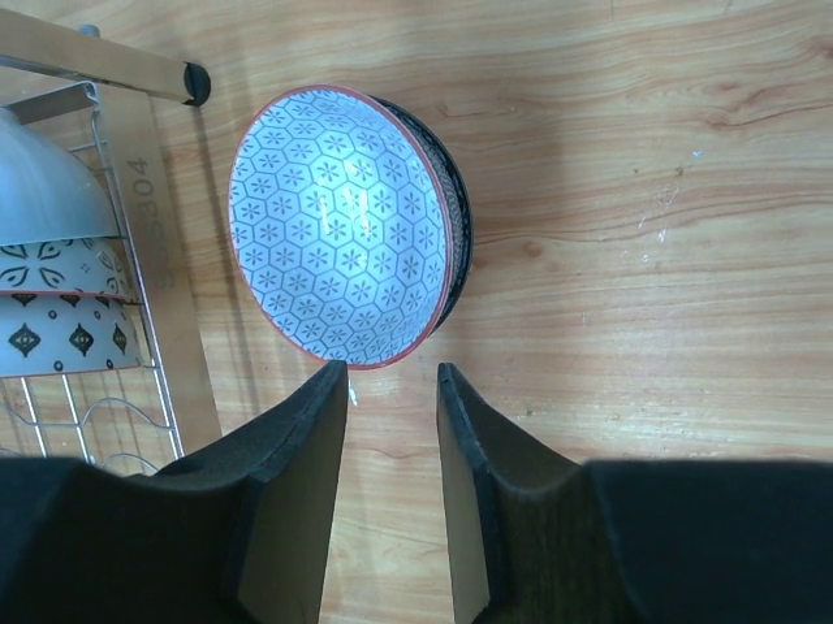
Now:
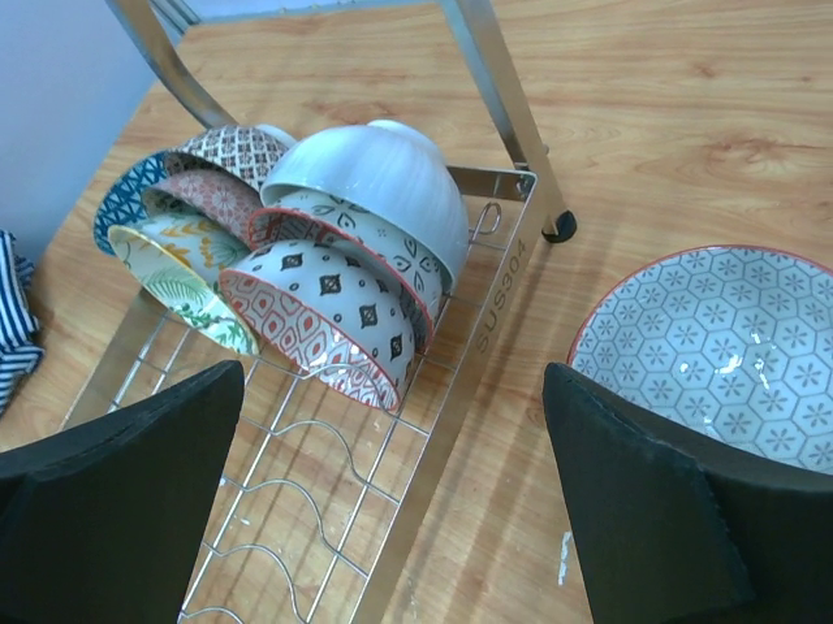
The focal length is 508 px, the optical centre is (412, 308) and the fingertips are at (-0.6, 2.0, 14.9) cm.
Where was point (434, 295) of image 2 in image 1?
[85, 268]
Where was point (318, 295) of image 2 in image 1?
out of view
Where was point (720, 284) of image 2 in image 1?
[315, 124]
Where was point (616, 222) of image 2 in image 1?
[239, 53]
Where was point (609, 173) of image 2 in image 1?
out of view
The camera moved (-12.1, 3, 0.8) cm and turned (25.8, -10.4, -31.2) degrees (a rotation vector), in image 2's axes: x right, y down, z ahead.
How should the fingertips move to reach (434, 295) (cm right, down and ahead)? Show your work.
Match in image 1: (85, 268)
Lens distortion: small
Corrected for the turn = (85, 268) rotated by (-25.8, 10.4, 31.2) degrees = (203, 356)
Disparity in x = 203 - 434 = -231 px
Pixels from centre = 203 - 412 = -209 px
Depth = (focal length × move right - pixels from centre × move ahead) / disparity = (508 × (-12.1) - (-209) × 0.8) / (-231) = (-6146.8 - (-167.2)) / (-231) = -5979.6 / (-231) = 25.9 cm
Right of the camera = (x - centre x) × depth / focal length = (434 - 412) × 25.9 / 508 = 1.1 cm
Down from the camera = (y - centre y) × depth / focal length = (295 - 308) × 25.9 / 508 = -0.7 cm
From the fingertips = (right, down, depth) - fingertips = (1.1, -0.7, 25.9) - (-0.6, 2.0, 14.9) = (1.7, -2.7, 11.0) cm
Between the fingers? no
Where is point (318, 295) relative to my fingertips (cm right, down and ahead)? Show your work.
Match in image 1: out of view, so can't triangulate
Depth ≈ 22.4 cm
Right of the camera = (x - centre x) × depth / focal length = (318 - 412) × 22.4 / 508 = -4.1 cm
Down from the camera = (y - centre y) × depth / focal length = (295 - 308) × 22.4 / 508 = -0.6 cm
From the fingertips = (right, down, depth) - fingertips = (-4.1, -0.6, 22.4) - (-0.6, 2.0, 14.9) = (-3.5, -2.6, 7.5) cm
Between the fingers? no
